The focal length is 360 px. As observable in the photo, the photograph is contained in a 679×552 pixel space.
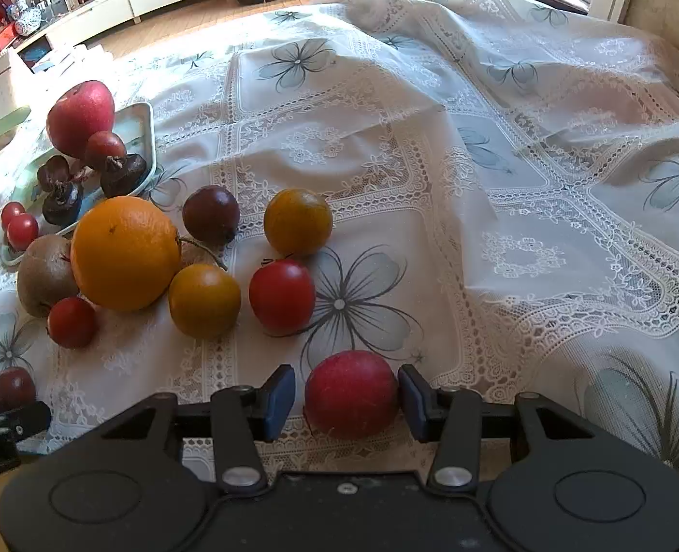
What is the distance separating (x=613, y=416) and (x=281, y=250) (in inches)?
6.60

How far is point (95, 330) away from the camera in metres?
0.189

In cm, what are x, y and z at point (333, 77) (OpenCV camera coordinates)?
(-0.6, -16.6, 26.8)

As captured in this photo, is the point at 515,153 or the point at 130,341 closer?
the point at 130,341

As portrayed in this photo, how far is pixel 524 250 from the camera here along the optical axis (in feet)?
0.524

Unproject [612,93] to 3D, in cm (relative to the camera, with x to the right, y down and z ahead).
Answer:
(22.7, -15.7, 20.8)

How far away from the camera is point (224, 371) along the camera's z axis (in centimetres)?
17.2

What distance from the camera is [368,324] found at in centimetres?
17.9

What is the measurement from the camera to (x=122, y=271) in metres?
0.167

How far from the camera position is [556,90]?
0.256 metres

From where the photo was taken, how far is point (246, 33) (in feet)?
1.373

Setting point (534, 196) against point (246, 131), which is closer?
point (534, 196)

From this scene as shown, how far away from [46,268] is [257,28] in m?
0.436

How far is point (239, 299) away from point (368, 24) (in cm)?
47.2

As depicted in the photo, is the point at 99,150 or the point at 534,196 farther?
the point at 99,150

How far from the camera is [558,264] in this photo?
14.5 cm

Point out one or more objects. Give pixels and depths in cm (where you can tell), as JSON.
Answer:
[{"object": "red plum", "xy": [350, 394], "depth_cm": 13.6}, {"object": "white lace tablecloth", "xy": [485, 209]}]

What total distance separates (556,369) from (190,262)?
0.196 meters
